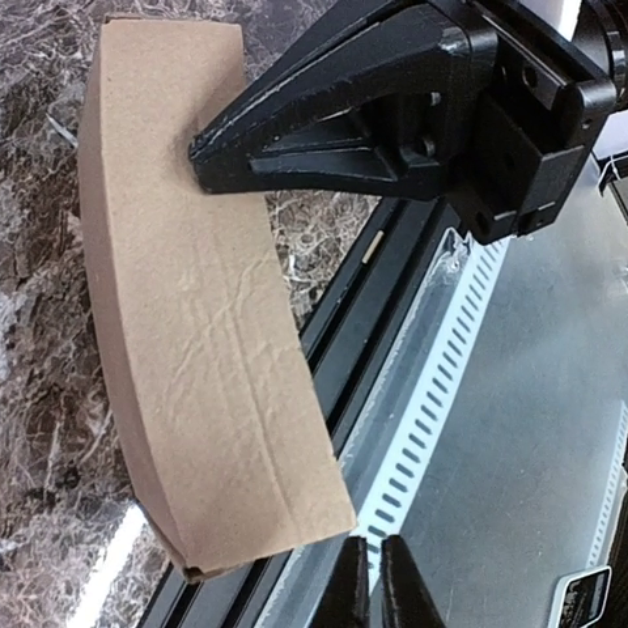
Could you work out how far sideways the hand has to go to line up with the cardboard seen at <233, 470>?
0.040m to the left to line up with the cardboard seen at <233, 470>.
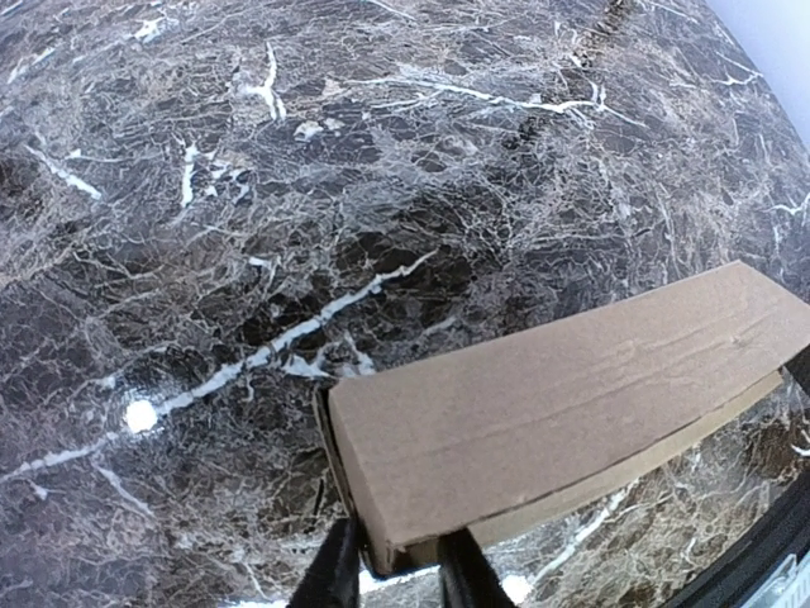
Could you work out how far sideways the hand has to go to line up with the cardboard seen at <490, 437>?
0.020m to the right to line up with the cardboard seen at <490, 437>.
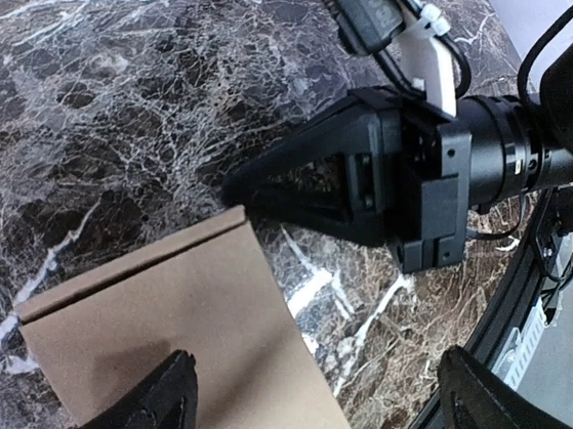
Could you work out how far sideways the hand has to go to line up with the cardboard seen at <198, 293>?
0.041m to the left to line up with the cardboard seen at <198, 293>.
